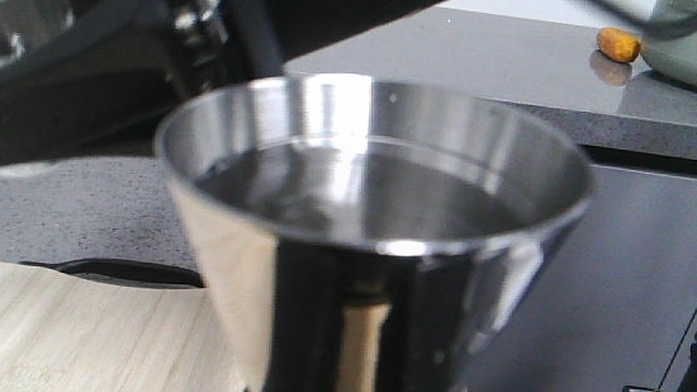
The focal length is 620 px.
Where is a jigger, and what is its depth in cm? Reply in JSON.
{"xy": [373, 222], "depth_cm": 11.6}
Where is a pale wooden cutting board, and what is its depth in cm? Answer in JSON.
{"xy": [80, 390], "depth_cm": 23.7}
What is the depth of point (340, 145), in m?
0.11
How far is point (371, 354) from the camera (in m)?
0.07
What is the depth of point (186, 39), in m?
0.15
